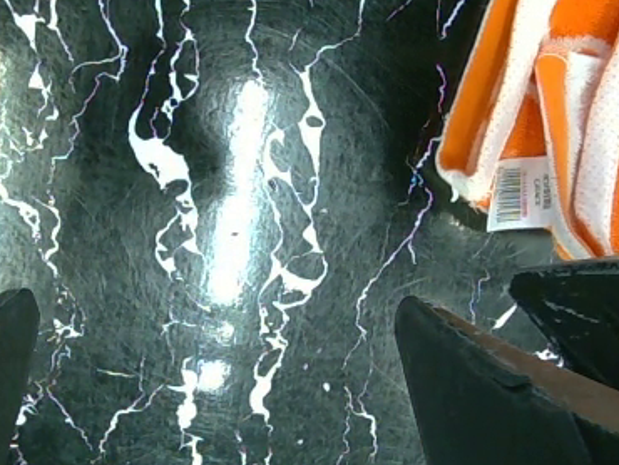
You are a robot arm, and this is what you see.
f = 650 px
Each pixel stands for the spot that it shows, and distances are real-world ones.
Measure the spot at pixel [30, 76] to the spot at pixel [79, 97], straight line. around 0.019 m
For this image, determine the depth of the spot at pixel [293, 442]. around 0.308 m
How far away does the spot at pixel [84, 397] sit from the point where this was shot? around 0.273 m
What is the distance between the camera and the spot at pixel [494, 403]? around 0.102 m
